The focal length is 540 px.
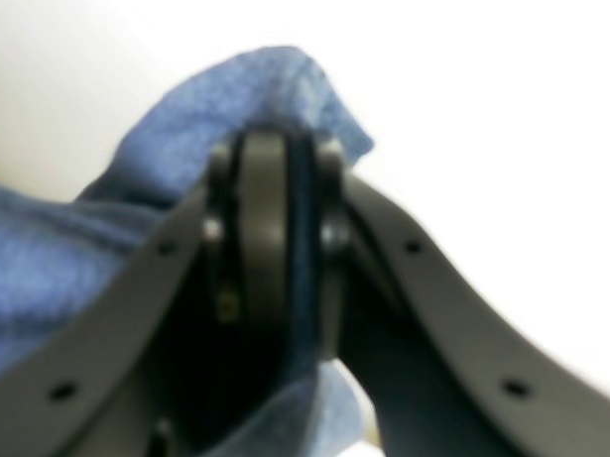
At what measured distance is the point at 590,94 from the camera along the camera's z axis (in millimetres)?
464

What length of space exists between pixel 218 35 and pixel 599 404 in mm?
477

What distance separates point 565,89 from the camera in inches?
18.39

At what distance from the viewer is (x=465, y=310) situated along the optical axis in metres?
0.075

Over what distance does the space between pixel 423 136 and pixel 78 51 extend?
343 mm

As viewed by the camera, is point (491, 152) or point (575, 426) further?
point (491, 152)

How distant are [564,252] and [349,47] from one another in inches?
12.12

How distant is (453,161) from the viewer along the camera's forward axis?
519mm

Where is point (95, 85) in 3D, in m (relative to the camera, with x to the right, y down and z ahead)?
(-0.212, -0.145, 0.538)

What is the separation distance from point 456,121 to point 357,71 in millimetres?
103

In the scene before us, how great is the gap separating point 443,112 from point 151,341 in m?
0.465

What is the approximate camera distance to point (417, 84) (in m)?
0.482

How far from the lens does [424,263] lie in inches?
3.34

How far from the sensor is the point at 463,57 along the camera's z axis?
46.1 centimetres

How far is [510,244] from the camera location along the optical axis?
22.36 inches

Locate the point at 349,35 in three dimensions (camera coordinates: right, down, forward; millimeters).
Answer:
(39, -168, 464)

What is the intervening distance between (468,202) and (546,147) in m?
0.088

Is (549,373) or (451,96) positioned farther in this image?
(451,96)

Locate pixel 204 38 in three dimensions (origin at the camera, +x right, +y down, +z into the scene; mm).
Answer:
(-92, -174, 486)

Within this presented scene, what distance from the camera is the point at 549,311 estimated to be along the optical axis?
0.611m
